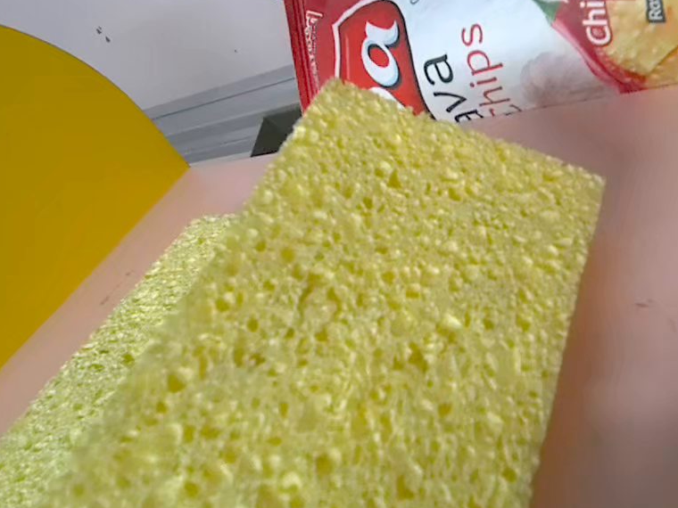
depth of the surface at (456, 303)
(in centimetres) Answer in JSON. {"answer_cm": 12.2}
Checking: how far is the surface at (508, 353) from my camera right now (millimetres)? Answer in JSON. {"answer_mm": 117}
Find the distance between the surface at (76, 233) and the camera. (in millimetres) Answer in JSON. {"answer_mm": 336}
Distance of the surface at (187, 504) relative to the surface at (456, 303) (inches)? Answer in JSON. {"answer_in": 2.3}
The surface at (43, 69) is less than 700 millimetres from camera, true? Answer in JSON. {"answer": true}
